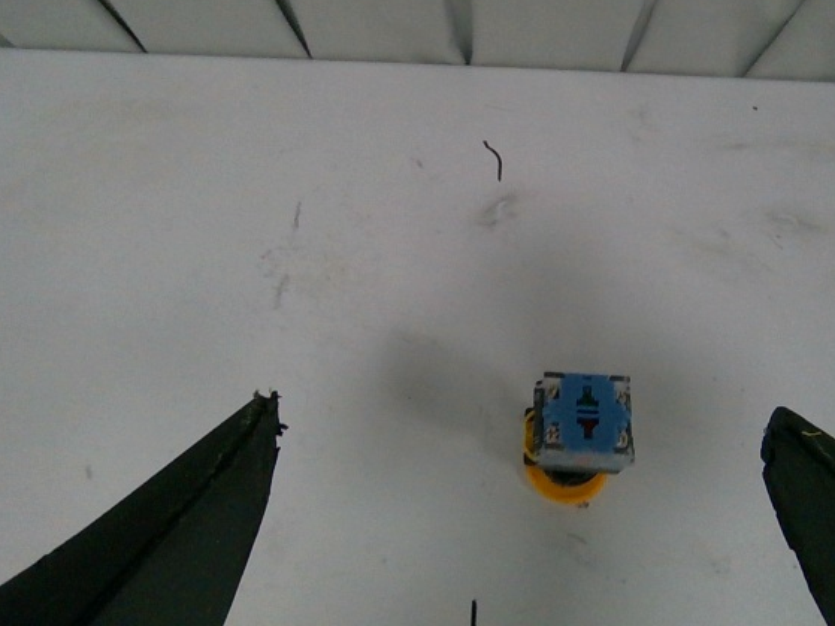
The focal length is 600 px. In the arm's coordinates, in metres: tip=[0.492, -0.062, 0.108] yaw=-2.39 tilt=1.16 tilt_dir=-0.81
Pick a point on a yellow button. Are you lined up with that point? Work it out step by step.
Yellow button: pixel (583, 425)
Spot straight below the gripper: (476, 588)
Gap right in the image ≈ 0.036 m
Gap up in the image ≈ 0.040 m
Image right, in the arm's axes = (cos(yaw), sin(yaw)) = (cos(-2.39), sin(-2.39)) = (-0.731, -0.683)
Image up, in the arm's axes = (-sin(yaw), cos(yaw)) = (0.683, -0.731)
Move = gap right · image right + gap up · image up = 0.036 · (-0.731, -0.683) + 0.040 · (0.683, -0.731) = (0.001, -0.054) m
Goal = tip + move = (0.492, -0.062) + (0.001, -0.054) = (0.493, -0.116) m
Distance to move = √(0.001² + (-0.054)²) = 0.054 m
Lined up (within 0.02 m)? 0.054 ≥ 0.02, so no
